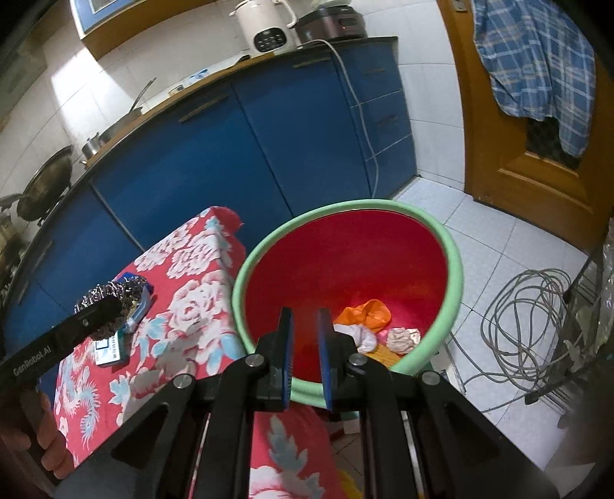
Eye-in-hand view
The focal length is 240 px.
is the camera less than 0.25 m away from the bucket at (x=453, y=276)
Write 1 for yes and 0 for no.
1
